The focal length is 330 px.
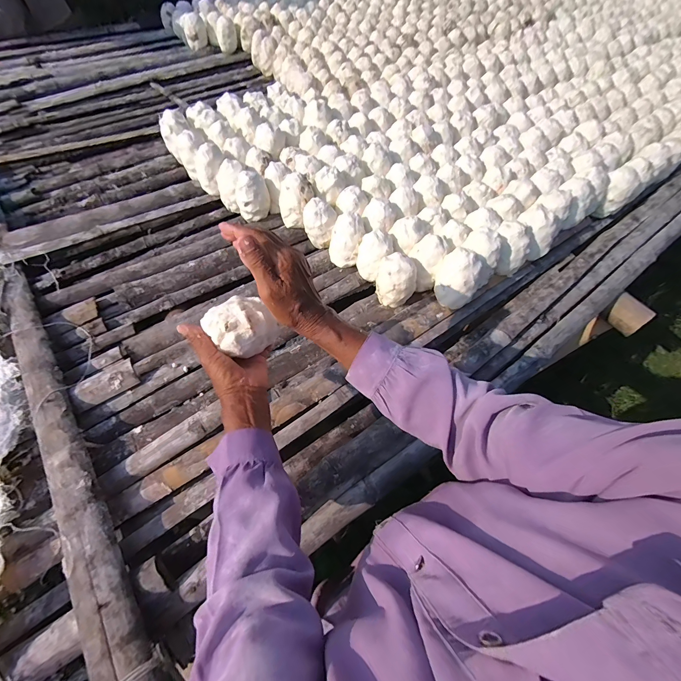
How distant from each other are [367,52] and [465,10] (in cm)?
49.8

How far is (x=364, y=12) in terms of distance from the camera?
4.102 feet

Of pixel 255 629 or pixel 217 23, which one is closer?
pixel 255 629

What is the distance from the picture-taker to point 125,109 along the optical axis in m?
1.031

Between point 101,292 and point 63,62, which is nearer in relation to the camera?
point 101,292

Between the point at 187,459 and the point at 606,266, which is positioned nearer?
the point at 187,459

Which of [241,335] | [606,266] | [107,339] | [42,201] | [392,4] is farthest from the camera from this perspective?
[392,4]

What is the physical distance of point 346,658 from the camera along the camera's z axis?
21.9cm

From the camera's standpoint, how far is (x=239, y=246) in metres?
0.330

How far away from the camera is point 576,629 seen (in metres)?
0.123

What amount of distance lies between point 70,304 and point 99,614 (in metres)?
0.563

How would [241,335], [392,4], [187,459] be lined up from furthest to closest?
[392,4], [187,459], [241,335]

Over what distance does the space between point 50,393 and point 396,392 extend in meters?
0.558

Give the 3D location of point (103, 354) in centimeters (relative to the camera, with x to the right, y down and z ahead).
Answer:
(-44.8, 2.6, 61.6)

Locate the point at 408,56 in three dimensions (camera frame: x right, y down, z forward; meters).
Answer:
(0.224, -0.943, 1.088)

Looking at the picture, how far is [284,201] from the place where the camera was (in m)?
0.752

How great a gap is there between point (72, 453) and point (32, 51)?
1.484m

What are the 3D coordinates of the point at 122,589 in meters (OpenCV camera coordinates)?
(-0.264, 0.302, 0.393)

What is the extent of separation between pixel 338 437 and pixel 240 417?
212mm

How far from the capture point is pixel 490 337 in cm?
63.2

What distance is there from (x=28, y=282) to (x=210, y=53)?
43.59 inches

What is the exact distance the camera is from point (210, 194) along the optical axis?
32.57 inches

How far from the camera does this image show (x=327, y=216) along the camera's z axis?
0.727 m
